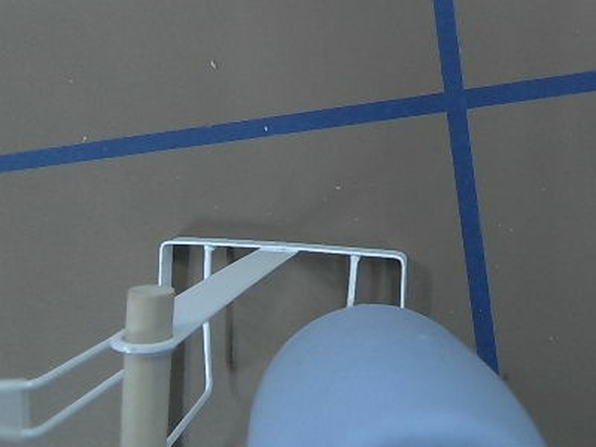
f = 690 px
### What's the camera depth reading for the spot at (115, 46)? (Unit: cm)
38 centimeters

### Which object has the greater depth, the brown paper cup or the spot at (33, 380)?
There isn't a brown paper cup in this view.

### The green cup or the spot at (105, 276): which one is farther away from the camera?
I can't see the green cup here.

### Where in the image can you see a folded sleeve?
No folded sleeve in view, so I can't say.

### At which pixel can you see the rod, and how far away, in cm?
(145, 417), 21 centimeters

